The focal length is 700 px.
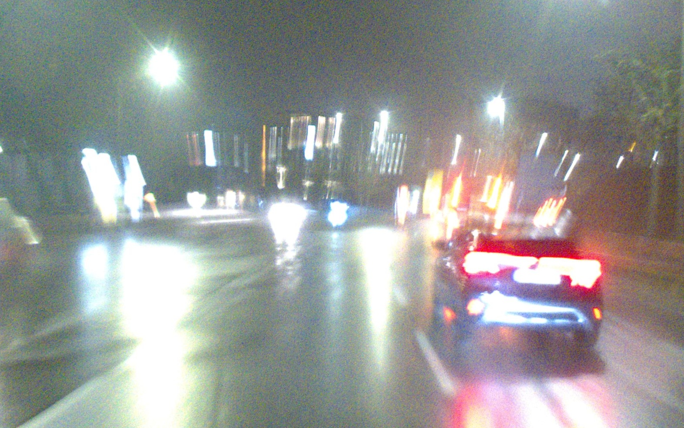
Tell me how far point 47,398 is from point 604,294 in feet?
18.2

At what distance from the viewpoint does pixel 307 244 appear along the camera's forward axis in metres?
56.2

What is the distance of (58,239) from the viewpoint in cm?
2739

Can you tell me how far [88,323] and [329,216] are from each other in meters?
46.8

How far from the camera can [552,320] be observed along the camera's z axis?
7.37 metres

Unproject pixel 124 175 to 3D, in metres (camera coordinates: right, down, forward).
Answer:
(-12.18, -2.03, 38.91)

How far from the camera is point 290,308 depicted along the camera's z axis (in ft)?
38.0

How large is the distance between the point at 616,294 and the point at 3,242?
11917mm

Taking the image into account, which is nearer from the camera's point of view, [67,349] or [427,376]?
[427,376]

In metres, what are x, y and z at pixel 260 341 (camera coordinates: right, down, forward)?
(-0.99, 1.48, 8.46)

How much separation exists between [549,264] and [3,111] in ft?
73.1

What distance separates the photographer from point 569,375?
7232 millimetres

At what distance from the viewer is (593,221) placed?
7497 mm

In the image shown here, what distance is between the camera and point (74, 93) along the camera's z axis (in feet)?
109

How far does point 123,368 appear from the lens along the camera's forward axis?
270 inches

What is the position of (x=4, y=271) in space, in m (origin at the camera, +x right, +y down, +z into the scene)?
(-6.93, 1.12, 14.22)

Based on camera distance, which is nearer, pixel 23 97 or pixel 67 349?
pixel 67 349

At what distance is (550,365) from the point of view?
7.33 m

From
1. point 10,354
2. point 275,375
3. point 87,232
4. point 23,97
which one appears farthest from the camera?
point 87,232

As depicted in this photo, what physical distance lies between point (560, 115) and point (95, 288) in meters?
24.5

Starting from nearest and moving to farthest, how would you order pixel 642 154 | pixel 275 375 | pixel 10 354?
pixel 275 375 → pixel 10 354 → pixel 642 154

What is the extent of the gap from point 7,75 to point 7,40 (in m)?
1.00

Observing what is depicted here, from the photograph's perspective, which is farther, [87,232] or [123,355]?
[87,232]
